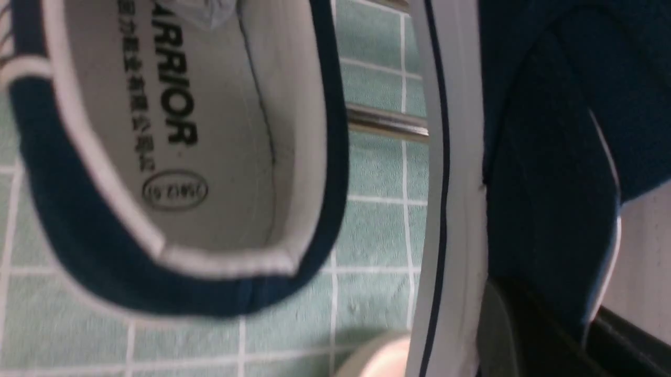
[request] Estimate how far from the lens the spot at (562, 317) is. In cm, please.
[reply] 9.7 centimeters
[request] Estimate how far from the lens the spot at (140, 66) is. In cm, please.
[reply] 12.3 centimeters
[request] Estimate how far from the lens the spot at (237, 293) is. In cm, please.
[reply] 8.0 centimeters
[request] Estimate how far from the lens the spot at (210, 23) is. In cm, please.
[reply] 13.2 centimeters
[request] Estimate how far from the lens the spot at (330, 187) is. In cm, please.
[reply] 10.2 centimeters
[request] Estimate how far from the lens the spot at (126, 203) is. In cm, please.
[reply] 7.8 centimeters
